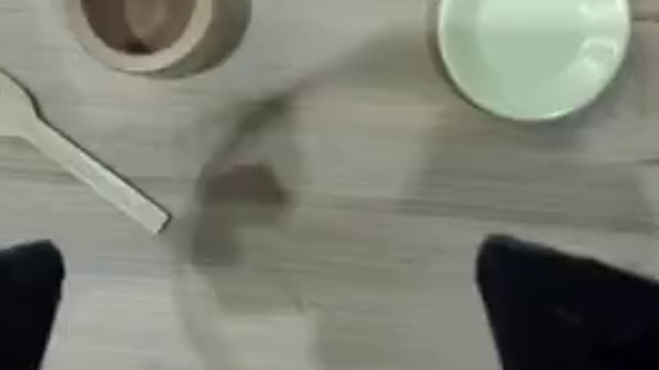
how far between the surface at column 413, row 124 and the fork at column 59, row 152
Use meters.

Roughly 0.158 m.

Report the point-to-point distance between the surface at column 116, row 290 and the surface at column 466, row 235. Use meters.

~0.159 m

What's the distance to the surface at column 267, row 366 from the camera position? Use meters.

Somewhere near 0.416 m.

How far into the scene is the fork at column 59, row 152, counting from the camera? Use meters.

It's 0.404 m away.

